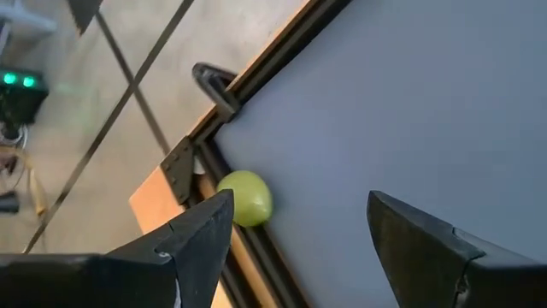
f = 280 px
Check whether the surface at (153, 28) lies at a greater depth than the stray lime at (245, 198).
yep
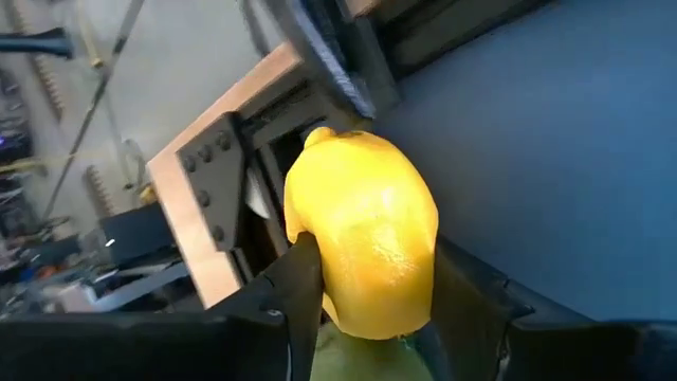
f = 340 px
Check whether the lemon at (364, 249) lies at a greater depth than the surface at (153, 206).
nope
